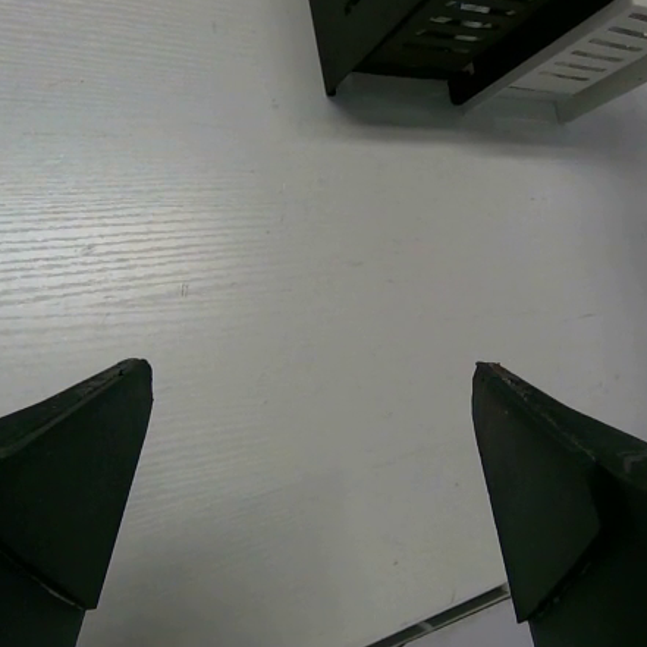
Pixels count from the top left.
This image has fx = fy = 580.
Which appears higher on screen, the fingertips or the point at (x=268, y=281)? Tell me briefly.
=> In the 2D image, the point at (x=268, y=281) appears higher than the fingertips.
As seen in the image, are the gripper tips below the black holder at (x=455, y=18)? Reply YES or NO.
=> YES.
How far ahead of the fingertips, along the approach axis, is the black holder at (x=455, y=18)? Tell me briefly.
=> The black holder at (x=455, y=18) is 8.5 in ahead.
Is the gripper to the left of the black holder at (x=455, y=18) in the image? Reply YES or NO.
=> YES
